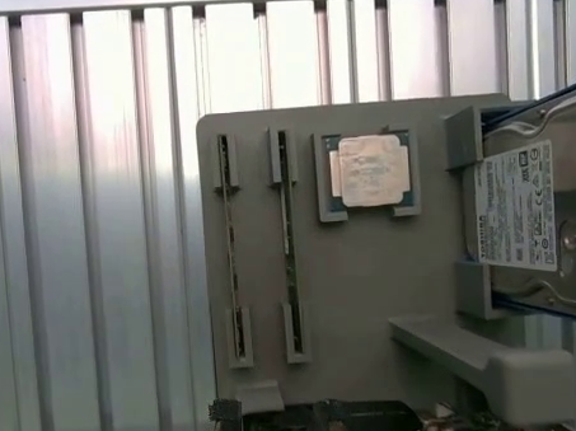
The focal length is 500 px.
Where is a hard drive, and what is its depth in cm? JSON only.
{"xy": [557, 191], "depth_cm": 22.8}
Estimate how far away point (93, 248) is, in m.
0.331
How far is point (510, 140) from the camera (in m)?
0.263
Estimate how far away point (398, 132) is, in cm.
31.3
